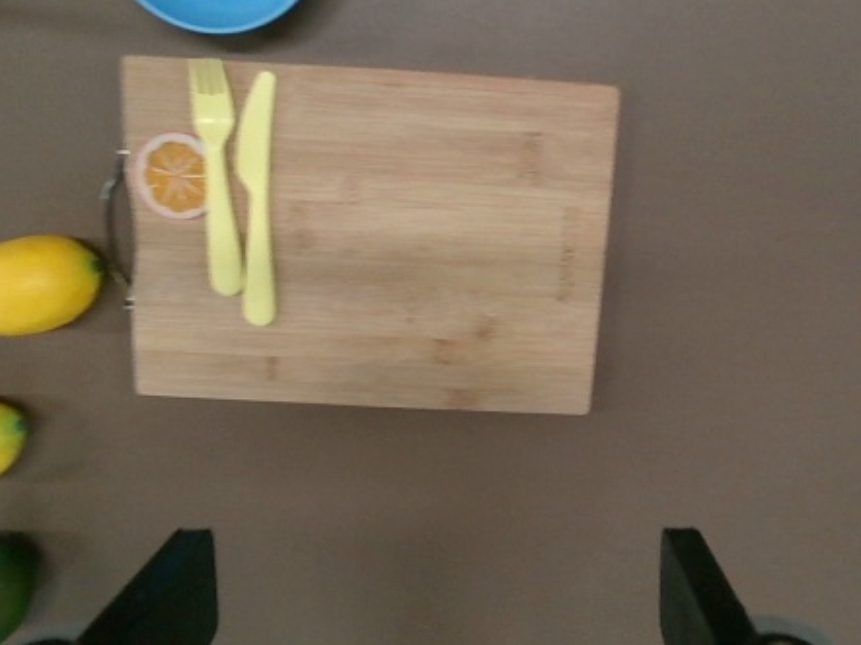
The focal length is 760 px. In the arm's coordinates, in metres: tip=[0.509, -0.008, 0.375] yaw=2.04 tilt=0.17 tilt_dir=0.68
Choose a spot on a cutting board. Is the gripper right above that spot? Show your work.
Cutting board: at (439, 203)
Where the gripper would land: (452, 217)
Offset right in the image ≈ -0.008 m
Offset up in the image ≈ 0.010 m
Image right, in the arm's axes = (cos(yaw), sin(yaw)) = (cos(2.04), sin(2.04)) = (-0.452, 0.892)
Image up, in the arm's axes = (-sin(yaw), cos(yaw)) = (-0.892, -0.452)
Move = offset right × image right + offset up × image up = -0.008 × (-0.452, 0.892) + 0.010 × (-0.892, -0.452) = (-0.005, -0.012) m
New position = tip + move = (0.509, -0.008) + (-0.005, -0.012) = (0.504, -0.020) m
Length of the move = √((-0.005)² + (-0.012)²) = 0.013 m
Lined up (within 0.02 m)? 0.013 < 0.02, so yes
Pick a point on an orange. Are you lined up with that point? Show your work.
Orange: at (172, 158)
Where the gripper would land: (452, 217)
Offset right in the image ≈ -0.183 m
Offset up in the image ≈ 0.047 m
Image right, in the arm's axes = (cos(yaw), sin(yaw)) = (cos(2.04), sin(2.04)) = (-0.452, 0.892)
Image up, in the arm's axes = (-sin(yaw), cos(yaw)) = (-0.892, -0.452)
Move = offset right × image right + offset up × image up = -0.183 × (-0.452, 0.892) + 0.047 × (-0.892, -0.452) = (0.041, -0.184) m
New position = tip + move = (0.509, -0.008) + (0.041, -0.184) = (0.550, -0.192) m
Length of the move = √(0.041² + (-0.184)²) = 0.189 m
Lined up (within 0.02 m)? 0.189 ≥ 0.02, so no
